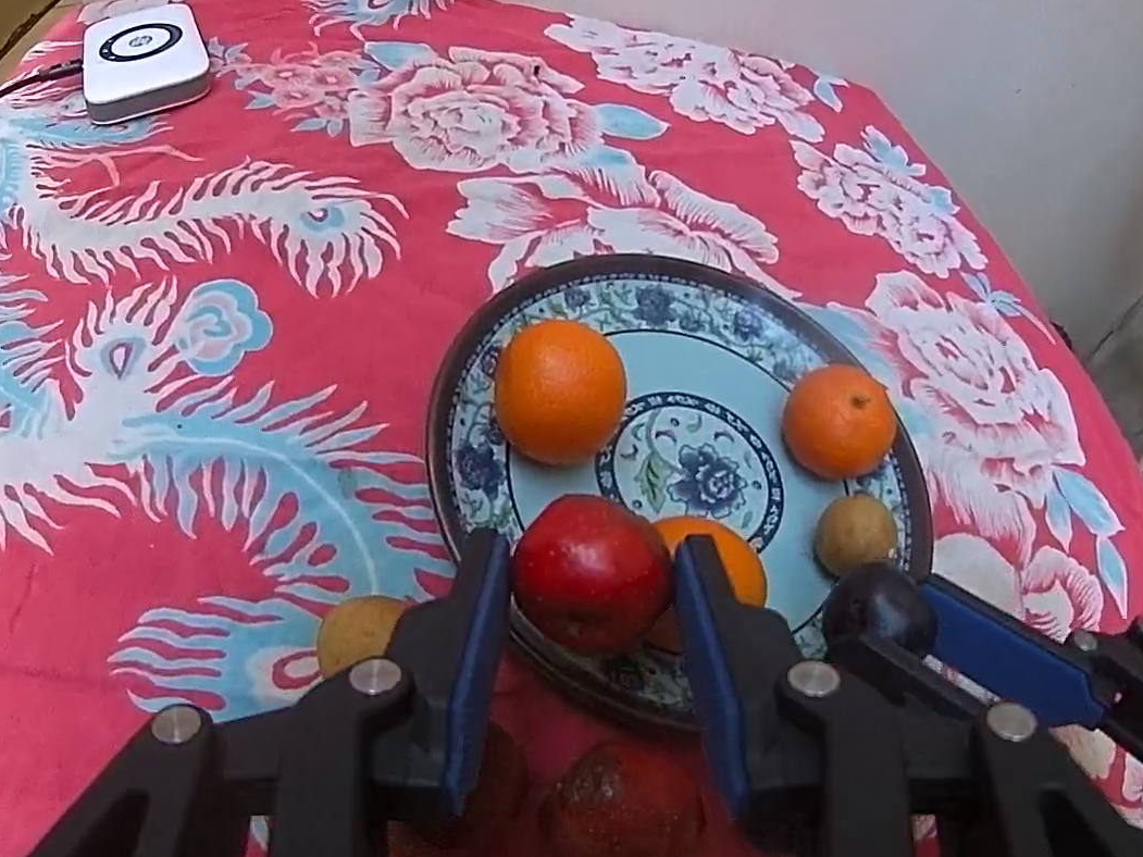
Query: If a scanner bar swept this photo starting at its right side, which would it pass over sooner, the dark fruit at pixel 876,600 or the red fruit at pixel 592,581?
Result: the dark fruit
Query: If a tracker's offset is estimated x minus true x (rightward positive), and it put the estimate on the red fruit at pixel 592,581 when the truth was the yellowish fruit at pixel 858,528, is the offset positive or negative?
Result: negative
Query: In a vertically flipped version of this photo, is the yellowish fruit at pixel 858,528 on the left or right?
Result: right
